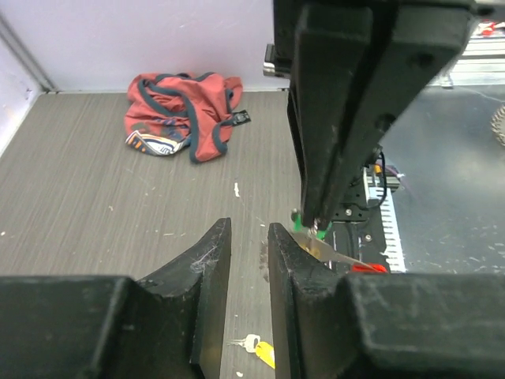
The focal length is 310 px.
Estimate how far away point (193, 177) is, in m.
0.62
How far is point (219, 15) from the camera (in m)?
0.65
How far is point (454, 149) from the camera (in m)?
0.61
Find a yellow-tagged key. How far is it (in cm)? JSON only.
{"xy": [263, 350], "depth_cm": 44.2}
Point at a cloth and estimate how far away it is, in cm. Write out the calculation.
Location: (179, 110)
Edge pixels: (131, 104), (233, 122)
Apparent span = sqrt((233 - 131)^2 + (122 - 104)^2) = 104 px
Actual span ≈ 22.9 cm
Distance = focal length * actual span / apparent span = 310 * 22.9 / 104 = 68.3 cm
